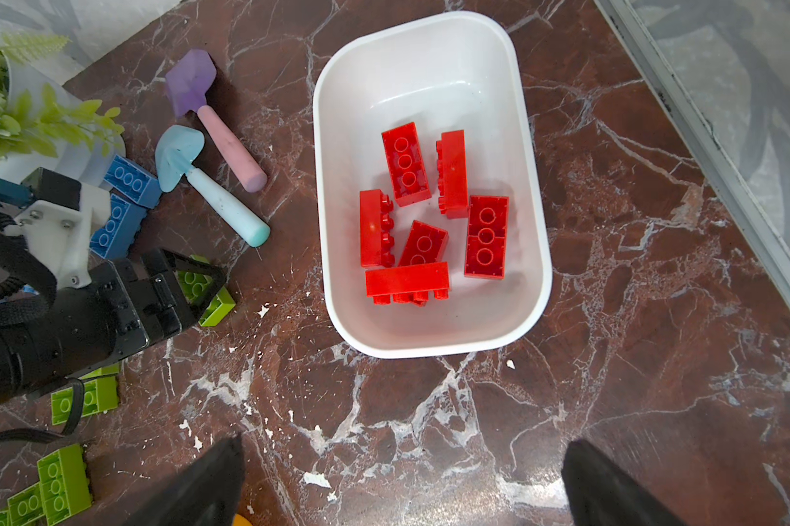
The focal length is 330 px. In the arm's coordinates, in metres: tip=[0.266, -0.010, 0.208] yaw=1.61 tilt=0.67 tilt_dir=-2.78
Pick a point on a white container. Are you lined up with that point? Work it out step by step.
White container: at (428, 39)
Going straight down, the gripper lands at: (450, 366)
Error right in the picture: about -0.005 m
Error up in the picture: about 0.252 m
Picture right, in the arm's axes = (cos(yaw), sin(yaw)) = (cos(1.61), sin(1.61)) = (-0.039, 0.999)
Picture up, in the arm's axes = (-sin(yaw), cos(yaw)) = (-0.999, -0.039)
Move = error right * picture right + error up * picture up = -0.005 * (-0.039, 0.999) + 0.252 * (-0.999, -0.039) = (-0.252, -0.015) m
Goal = tip + move = (0.266, -0.010) + (-0.252, -0.015) = (0.014, -0.025) m
Length of the move = sqrt((-0.252)^2 + (-0.015)^2) = 0.252 m
Lined up (within 0.02 m)? 0.252 >= 0.02, so no
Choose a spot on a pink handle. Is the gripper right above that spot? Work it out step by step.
Pink handle: at (212, 121)
Going straight down, the gripper lands at: (450, 366)
Error right in the picture: about -0.239 m
Error up in the picture: about 0.233 m
Picture right, in the arm's axes = (cos(yaw), sin(yaw)) = (cos(1.61), sin(1.61)) = (-0.039, 0.999)
Picture up, in the arm's axes = (-sin(yaw), cos(yaw)) = (-0.999, -0.039)
Move = error right * picture right + error up * picture up = -0.239 * (-0.039, 0.999) + 0.233 * (-0.999, -0.039) = (-0.223, -0.248) m
Goal = tip + move = (0.266, -0.010) + (-0.223, -0.248) = (0.043, -0.258) m
Length of the move = sqrt((-0.223)^2 + (-0.248)^2) = 0.334 m
Lined up (within 0.02 m)? 0.334 >= 0.02, so no
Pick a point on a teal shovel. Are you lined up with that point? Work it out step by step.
Teal shovel: at (207, 185)
Going straight down, the gripper lands at: (450, 366)
Error right in the picture: about -0.239 m
Error up in the picture: about 0.166 m
Picture right, in the arm's axes = (cos(yaw), sin(yaw)) = (cos(1.61), sin(1.61)) = (-0.039, 0.999)
Picture up, in the arm's axes = (-sin(yaw), cos(yaw)) = (-0.999, -0.039)
Move = error right * picture right + error up * picture up = -0.239 * (-0.039, 0.999) + 0.166 * (-0.999, -0.039) = (-0.157, -0.245) m
Goal = tip + move = (0.266, -0.010) + (-0.157, -0.245) = (0.109, -0.255) m
Length of the move = sqrt((-0.157)^2 + (-0.245)^2) = 0.291 m
Lined up (within 0.02 m)? 0.291 >= 0.02, so no
